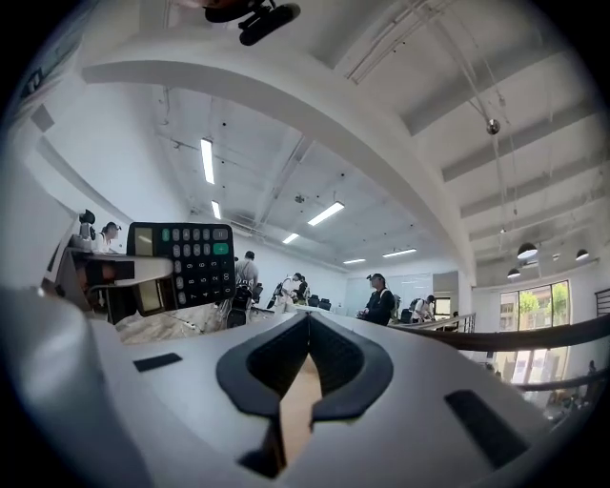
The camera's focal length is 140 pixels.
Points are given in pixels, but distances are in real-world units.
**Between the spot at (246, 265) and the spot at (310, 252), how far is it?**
4501 mm

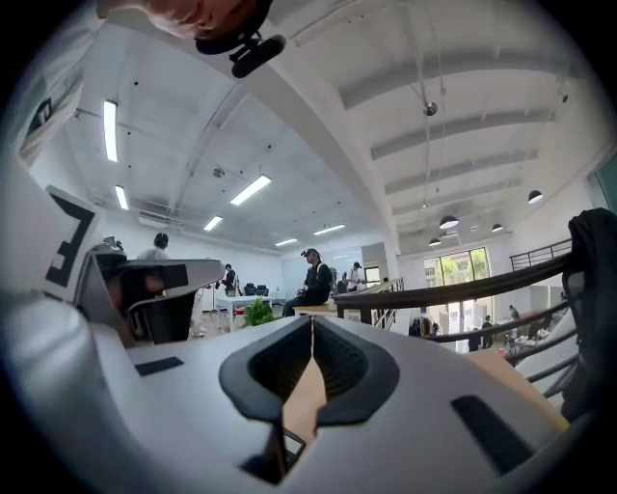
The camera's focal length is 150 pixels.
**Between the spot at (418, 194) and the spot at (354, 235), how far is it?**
2981 mm

